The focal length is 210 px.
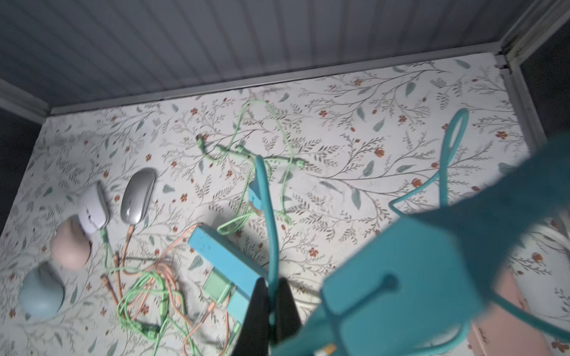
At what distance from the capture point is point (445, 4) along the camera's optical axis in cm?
35.4

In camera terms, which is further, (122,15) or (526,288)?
(122,15)

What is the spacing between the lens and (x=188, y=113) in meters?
0.498

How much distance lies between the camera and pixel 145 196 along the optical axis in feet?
1.424

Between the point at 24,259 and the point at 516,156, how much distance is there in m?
0.993

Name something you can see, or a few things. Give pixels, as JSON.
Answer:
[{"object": "teal cable", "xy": [270, 220]}, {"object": "blurred teal block", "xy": [402, 286]}]

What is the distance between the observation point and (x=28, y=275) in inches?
16.76

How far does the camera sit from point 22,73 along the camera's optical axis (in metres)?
0.479

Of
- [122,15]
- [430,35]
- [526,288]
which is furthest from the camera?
[430,35]

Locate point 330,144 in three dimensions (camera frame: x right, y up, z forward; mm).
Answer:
(86, 61, 415)

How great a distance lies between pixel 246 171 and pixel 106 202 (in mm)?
336

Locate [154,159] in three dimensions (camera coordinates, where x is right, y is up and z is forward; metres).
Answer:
(-0.304, 0.041, 0.480)

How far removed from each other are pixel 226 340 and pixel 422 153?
43.9 cm

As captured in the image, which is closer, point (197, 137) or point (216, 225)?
point (216, 225)

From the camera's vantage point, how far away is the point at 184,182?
45.0 cm

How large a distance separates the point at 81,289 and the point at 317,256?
48.0cm

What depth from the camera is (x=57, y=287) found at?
0.425m

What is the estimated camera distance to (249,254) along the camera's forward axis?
1.270ft
